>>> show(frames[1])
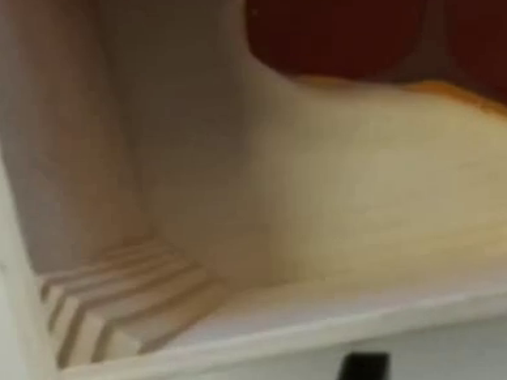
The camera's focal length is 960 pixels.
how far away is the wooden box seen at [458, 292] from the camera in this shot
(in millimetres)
Around 145 mm.
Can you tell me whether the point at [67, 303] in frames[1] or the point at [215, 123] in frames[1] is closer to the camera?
The point at [67, 303] in frames[1] is in front.
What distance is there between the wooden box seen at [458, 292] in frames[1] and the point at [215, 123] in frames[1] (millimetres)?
I'd say 81 mm.
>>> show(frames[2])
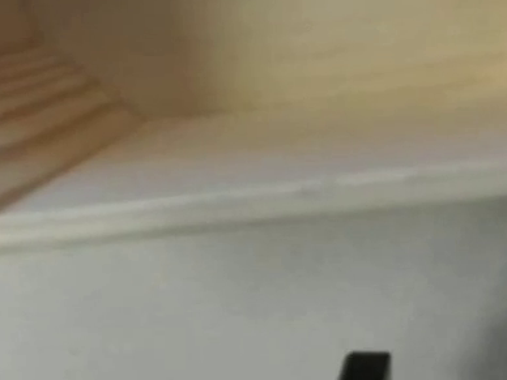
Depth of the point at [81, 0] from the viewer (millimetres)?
Around 173 mm.
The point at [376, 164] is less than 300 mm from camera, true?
Yes
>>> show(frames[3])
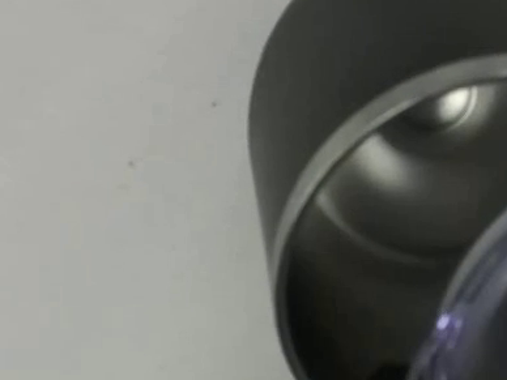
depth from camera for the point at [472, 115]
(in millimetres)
Maybe 257 mm.
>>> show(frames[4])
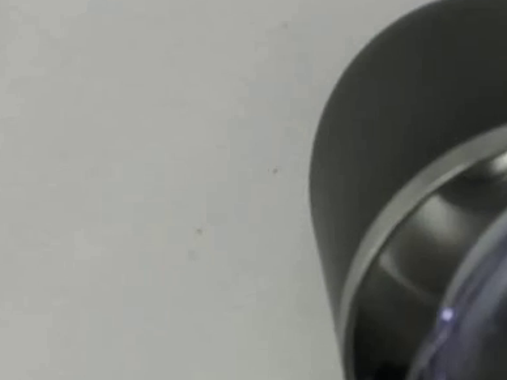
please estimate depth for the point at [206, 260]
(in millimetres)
It's 284 mm away.
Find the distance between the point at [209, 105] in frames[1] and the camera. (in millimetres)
209 mm.
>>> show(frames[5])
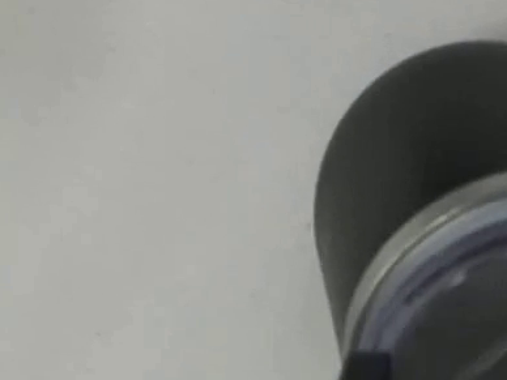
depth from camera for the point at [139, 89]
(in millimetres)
284 mm.
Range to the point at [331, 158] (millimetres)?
Around 276 mm.
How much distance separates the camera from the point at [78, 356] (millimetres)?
Its depth is about 319 mm.
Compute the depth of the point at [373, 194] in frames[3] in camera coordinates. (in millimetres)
Estimated at 260 mm.
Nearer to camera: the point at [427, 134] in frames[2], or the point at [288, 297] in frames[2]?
The point at [427, 134] in frames[2] is closer to the camera.
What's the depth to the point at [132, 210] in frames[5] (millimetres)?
It's about 299 mm away.
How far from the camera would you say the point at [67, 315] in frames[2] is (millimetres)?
Somewhere near 192 mm.
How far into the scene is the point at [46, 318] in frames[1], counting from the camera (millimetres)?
Around 154 mm.
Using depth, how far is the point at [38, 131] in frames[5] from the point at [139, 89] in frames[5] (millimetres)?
Close to 31 mm.
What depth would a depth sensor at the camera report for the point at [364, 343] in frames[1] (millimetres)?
It's 206 mm away.
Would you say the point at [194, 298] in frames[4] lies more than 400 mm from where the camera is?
No
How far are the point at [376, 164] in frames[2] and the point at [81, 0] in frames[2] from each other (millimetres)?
About 77 mm.
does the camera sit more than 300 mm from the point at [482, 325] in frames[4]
No
